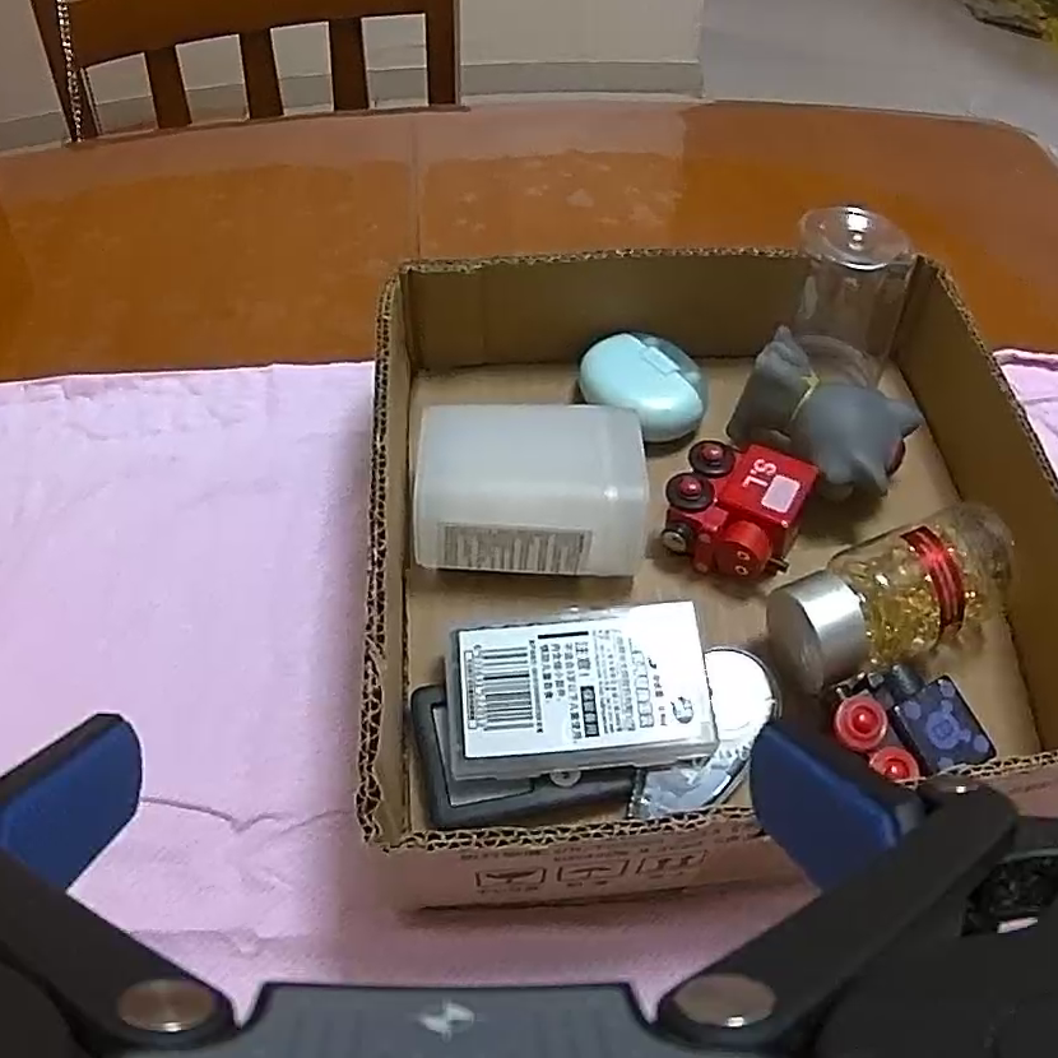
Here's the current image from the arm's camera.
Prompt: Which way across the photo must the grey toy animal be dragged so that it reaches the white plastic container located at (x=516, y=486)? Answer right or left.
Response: left

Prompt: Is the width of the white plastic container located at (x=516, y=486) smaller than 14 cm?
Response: Yes.

